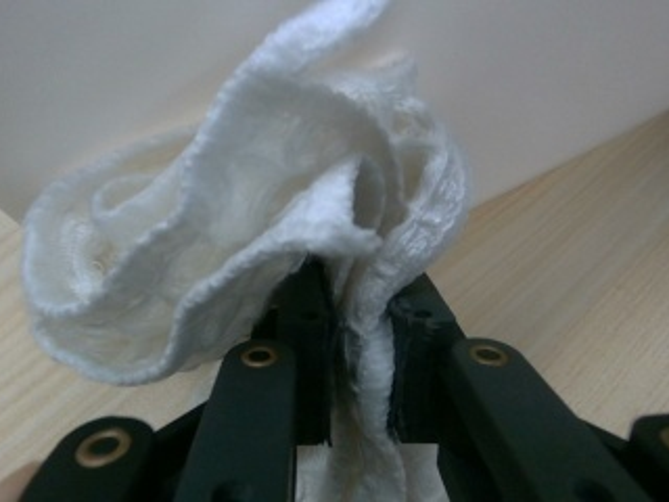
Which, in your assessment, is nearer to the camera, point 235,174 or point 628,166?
point 235,174

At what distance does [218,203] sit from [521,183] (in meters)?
0.135

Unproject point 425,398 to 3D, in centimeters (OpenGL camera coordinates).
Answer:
(1.6, -2.6, -8.0)

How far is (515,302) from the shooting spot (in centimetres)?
15.6

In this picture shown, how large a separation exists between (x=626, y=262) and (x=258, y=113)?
0.465 ft

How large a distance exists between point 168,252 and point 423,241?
0.157ft

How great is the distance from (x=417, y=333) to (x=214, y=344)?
0.042 meters

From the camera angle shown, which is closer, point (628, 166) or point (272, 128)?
point (272, 128)

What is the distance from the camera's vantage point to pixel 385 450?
0.282 feet

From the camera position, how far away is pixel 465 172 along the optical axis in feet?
0.278

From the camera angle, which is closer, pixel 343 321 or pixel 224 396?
pixel 224 396

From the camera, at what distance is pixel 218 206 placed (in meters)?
0.084

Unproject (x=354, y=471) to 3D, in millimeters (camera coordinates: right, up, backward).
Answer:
(4, -44, -90)

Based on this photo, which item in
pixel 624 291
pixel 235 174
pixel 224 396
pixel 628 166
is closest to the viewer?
pixel 224 396

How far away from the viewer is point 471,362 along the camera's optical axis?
0.070 metres

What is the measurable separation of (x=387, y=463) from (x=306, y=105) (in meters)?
0.068

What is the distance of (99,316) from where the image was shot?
0.088m

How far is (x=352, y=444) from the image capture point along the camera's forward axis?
0.293 feet

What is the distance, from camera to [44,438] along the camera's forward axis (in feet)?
0.479

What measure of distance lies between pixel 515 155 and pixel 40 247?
146mm

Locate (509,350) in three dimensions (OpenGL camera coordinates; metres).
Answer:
(0.028, -0.016, -0.073)

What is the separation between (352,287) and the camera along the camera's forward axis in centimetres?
8.7

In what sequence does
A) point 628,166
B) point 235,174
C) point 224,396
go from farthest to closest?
1. point 628,166
2. point 235,174
3. point 224,396
